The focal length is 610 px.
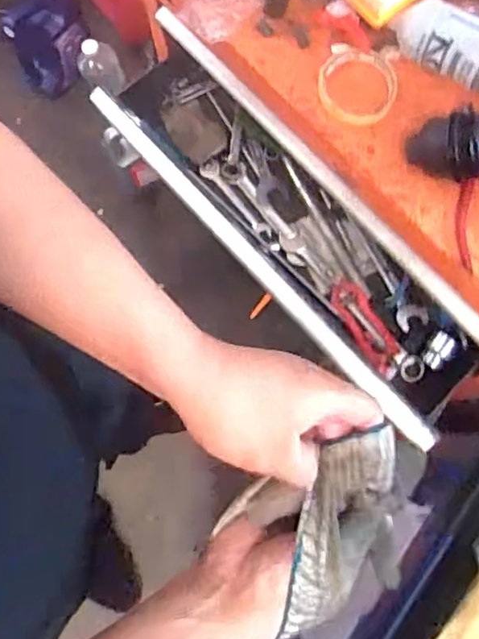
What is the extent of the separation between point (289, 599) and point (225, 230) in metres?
0.449

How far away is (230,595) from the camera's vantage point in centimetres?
44.7

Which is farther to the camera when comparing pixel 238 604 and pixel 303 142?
pixel 303 142

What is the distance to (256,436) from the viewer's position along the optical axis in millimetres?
428

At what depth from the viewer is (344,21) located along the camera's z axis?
2.074ft

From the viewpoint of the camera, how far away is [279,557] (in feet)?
1.489

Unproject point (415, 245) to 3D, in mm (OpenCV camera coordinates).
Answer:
(194, -84, 661)

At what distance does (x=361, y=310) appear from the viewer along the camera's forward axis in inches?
33.20

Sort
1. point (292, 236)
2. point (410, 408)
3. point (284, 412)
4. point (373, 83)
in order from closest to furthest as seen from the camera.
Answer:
point (284, 412)
point (373, 83)
point (410, 408)
point (292, 236)

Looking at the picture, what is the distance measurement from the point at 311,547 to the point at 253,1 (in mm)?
565

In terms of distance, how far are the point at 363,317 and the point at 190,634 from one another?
1.624 feet

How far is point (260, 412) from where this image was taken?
42.7 cm

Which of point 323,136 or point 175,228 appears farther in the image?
point 175,228

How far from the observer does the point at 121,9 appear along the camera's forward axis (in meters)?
1.613

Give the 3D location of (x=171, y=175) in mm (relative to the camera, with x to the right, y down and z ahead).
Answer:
(-91, -194, 793)

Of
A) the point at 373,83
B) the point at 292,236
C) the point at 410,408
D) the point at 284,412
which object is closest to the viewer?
the point at 284,412

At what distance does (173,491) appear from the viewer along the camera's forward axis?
5.470 ft

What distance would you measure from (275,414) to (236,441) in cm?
3.1

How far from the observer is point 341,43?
64.6 centimetres

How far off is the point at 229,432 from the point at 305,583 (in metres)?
0.112

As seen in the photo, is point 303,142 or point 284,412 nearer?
point 284,412

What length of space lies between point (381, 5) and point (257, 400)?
0.430m

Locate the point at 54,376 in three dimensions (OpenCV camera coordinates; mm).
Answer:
(-146, 41, 506)
